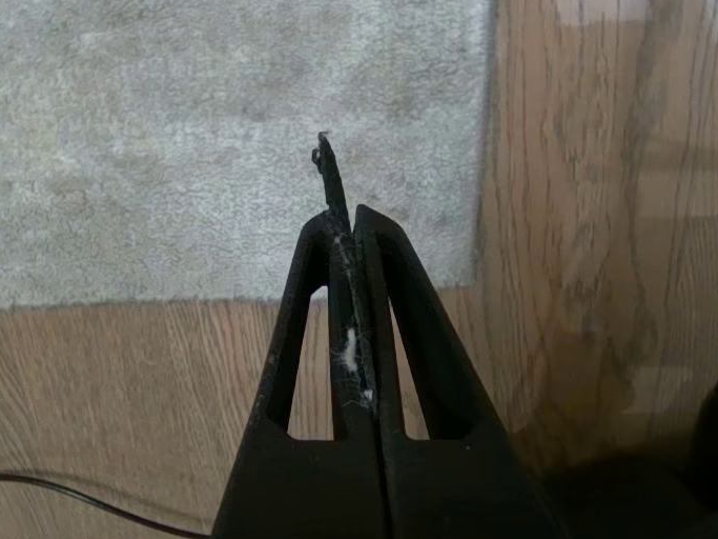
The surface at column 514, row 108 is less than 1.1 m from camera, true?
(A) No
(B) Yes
(B) Yes

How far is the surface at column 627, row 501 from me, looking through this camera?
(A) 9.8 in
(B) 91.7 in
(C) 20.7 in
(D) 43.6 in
(C) 20.7 in

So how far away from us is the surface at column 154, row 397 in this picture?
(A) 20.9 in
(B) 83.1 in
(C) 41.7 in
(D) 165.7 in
(A) 20.9 in

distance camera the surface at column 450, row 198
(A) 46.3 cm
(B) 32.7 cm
(A) 46.3 cm

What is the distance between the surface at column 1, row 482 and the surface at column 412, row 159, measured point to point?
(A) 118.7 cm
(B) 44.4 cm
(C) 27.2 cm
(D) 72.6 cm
(B) 44.4 cm

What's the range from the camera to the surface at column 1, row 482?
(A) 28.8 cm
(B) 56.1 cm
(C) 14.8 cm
(B) 56.1 cm

